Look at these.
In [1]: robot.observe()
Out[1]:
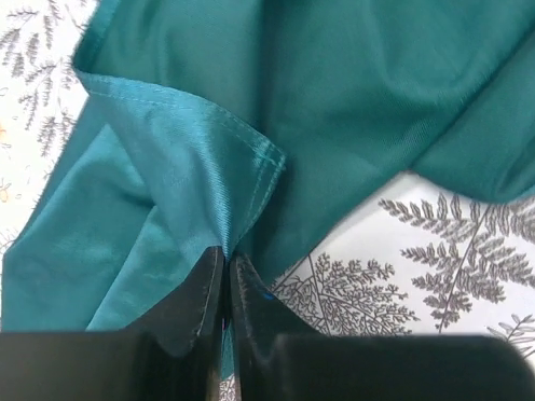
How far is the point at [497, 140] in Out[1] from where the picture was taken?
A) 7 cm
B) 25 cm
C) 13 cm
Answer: C
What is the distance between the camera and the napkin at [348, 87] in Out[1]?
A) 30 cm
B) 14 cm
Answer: B
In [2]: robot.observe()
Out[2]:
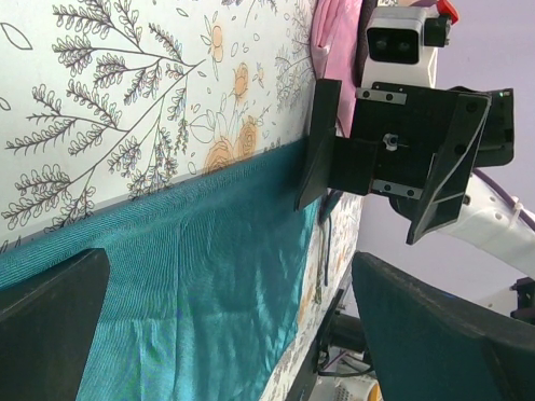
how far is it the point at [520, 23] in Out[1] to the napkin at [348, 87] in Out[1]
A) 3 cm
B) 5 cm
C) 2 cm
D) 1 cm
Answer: B
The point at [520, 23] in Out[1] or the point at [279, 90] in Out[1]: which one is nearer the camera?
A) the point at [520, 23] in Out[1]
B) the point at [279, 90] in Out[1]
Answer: A
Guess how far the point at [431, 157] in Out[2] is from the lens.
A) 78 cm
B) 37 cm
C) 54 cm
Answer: B
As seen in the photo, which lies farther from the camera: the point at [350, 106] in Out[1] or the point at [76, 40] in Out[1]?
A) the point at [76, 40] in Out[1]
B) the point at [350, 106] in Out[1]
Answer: A
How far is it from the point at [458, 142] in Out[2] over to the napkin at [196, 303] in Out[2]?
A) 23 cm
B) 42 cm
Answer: A
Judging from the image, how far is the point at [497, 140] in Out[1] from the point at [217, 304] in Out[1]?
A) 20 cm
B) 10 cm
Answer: B
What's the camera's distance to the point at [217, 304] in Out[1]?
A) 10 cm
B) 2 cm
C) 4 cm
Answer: A
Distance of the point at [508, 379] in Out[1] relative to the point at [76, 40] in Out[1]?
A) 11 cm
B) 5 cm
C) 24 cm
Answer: C
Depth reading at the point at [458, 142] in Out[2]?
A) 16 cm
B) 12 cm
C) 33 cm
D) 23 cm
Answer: C
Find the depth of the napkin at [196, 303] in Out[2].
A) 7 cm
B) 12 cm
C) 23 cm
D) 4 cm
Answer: C
